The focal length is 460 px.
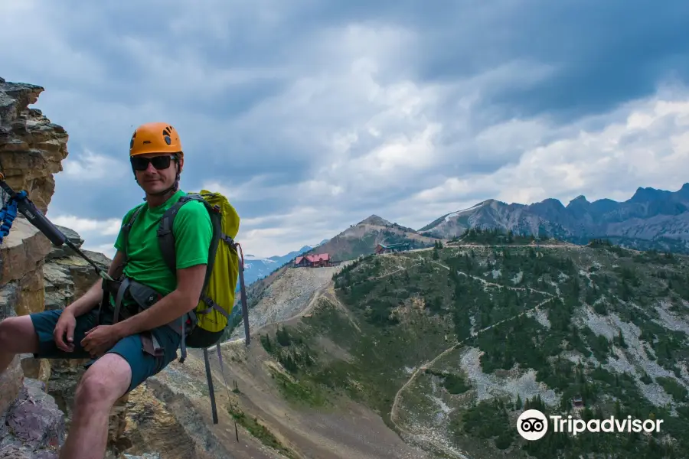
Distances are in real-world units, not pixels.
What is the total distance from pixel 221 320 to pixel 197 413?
20.1m

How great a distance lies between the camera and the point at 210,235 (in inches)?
169

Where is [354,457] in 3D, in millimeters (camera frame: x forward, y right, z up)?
(47562, 1061, -23392)

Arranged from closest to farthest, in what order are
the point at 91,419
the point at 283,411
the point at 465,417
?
the point at 91,419 < the point at 283,411 < the point at 465,417

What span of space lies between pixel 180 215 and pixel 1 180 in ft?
6.73

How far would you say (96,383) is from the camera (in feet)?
11.5

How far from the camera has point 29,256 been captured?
6.78 m

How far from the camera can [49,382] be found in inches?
377

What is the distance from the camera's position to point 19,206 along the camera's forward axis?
184 inches

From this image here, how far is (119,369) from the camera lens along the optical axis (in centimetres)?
368

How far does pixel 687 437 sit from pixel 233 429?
55.9 meters

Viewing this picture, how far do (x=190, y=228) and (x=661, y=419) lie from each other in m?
74.5

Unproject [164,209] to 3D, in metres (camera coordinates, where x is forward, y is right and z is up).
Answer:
(4.60, -1.79, 0.19)

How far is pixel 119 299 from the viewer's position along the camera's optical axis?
4254 mm

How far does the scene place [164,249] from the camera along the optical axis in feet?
14.0

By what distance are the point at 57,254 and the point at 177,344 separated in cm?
1010

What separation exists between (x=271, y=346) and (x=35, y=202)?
56486 mm

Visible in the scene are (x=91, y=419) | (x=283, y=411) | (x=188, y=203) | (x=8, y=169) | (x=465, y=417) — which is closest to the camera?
(x=91, y=419)

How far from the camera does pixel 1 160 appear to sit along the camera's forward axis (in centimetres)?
1112

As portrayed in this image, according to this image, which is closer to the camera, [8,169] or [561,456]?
[8,169]

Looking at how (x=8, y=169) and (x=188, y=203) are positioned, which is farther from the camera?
(x=8, y=169)

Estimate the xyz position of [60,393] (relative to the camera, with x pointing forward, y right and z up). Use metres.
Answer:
(9.62, -5.89, -3.41)
